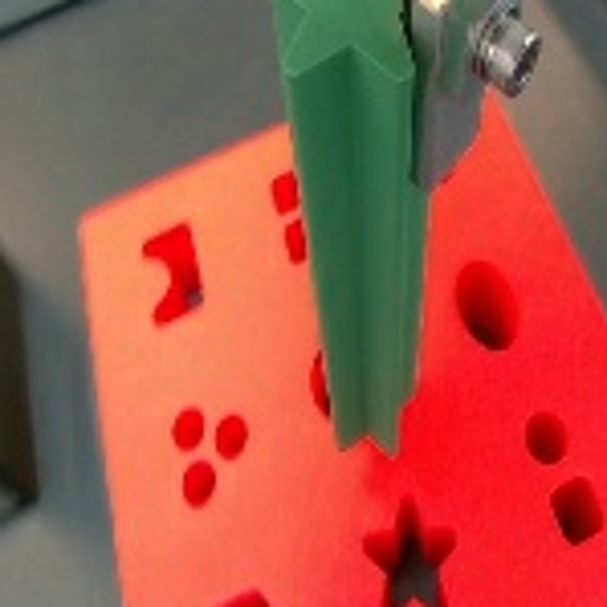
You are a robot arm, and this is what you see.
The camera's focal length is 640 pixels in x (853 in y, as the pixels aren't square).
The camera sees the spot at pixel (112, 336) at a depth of 32.1 centimetres.
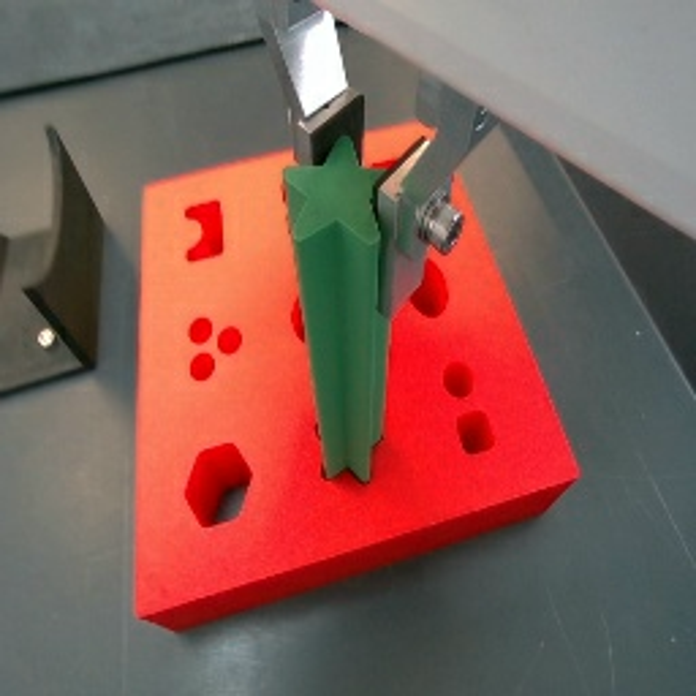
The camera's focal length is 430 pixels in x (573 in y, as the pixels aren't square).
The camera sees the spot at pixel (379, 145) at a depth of 32.6 centimetres.
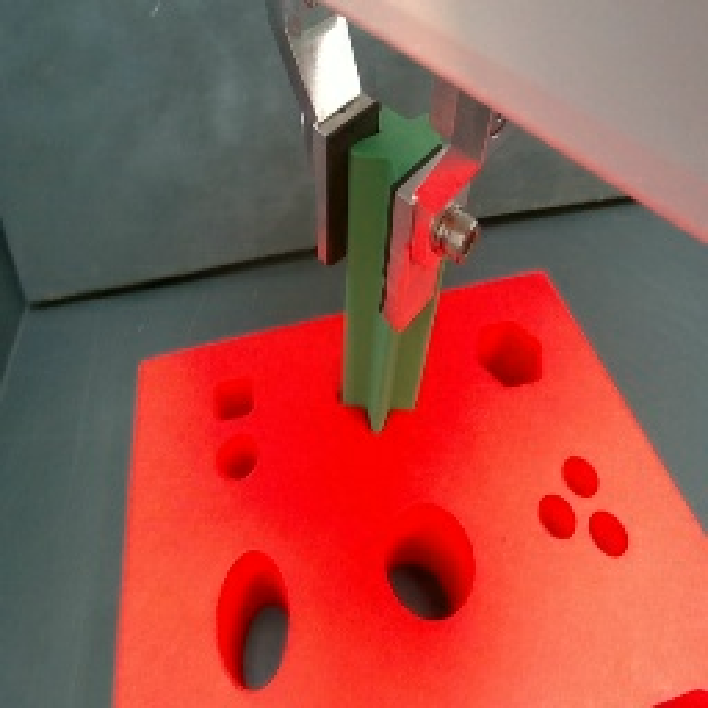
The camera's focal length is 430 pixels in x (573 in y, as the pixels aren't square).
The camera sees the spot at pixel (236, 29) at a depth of 30.8 centimetres.
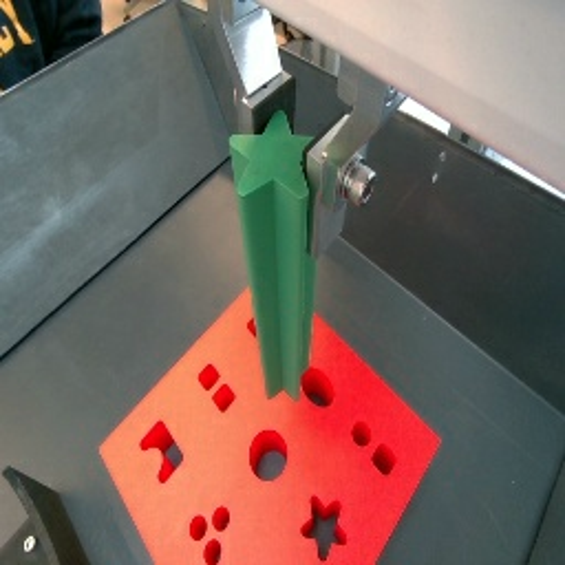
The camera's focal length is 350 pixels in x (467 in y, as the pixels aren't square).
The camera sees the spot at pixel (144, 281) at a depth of 48.5 centimetres.
